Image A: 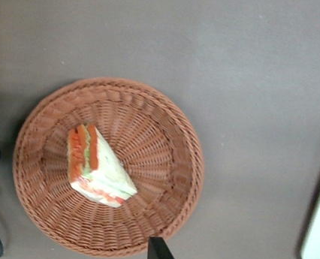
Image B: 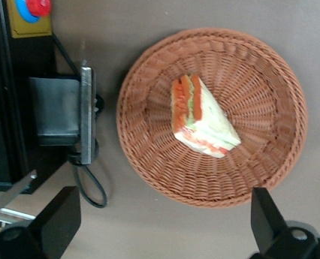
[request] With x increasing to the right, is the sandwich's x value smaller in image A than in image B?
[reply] yes
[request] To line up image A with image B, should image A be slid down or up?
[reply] up
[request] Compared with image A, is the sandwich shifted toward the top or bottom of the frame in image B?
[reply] top
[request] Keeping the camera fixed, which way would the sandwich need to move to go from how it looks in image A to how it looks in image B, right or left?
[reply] right
